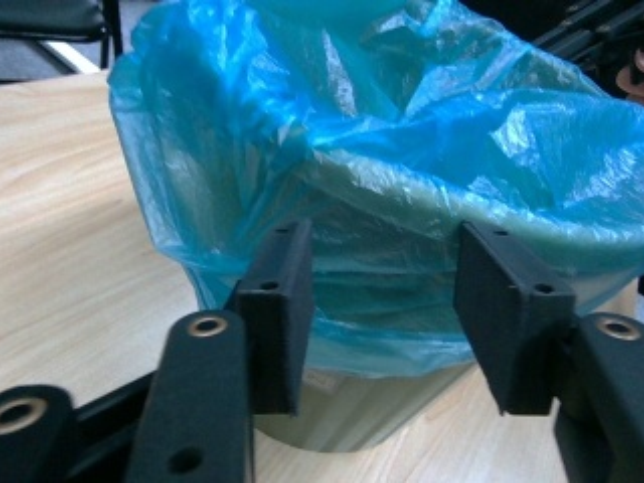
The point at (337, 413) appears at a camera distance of 21.5 centimetres.
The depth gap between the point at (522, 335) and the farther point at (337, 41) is 16.9 centimetres.
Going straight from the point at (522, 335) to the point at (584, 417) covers 1.5 centimetres.
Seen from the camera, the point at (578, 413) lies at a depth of 6.6 centimetres.
